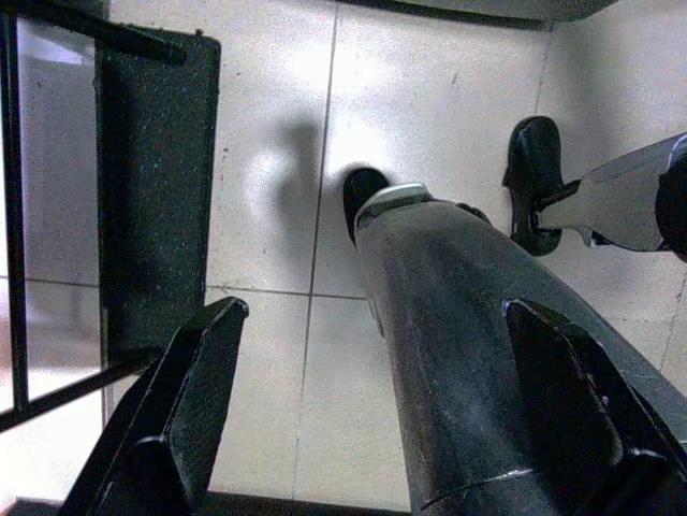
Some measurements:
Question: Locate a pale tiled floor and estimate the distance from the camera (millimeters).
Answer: column 269, row 161, 578 millimetres

